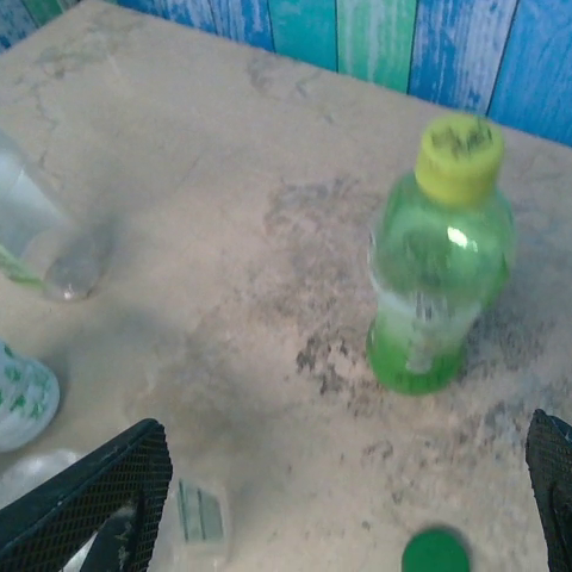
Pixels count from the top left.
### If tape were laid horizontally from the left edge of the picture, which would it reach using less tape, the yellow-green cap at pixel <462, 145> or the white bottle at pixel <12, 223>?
the white bottle

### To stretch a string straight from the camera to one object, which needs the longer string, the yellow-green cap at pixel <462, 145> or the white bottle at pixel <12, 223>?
the white bottle

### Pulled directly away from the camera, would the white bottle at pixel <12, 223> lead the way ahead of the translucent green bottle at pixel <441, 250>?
yes

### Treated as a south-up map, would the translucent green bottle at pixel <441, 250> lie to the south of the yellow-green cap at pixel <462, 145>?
no

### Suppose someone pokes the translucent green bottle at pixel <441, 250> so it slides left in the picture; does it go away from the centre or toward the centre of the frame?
toward the centre

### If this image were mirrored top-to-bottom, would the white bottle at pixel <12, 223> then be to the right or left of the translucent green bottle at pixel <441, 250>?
left

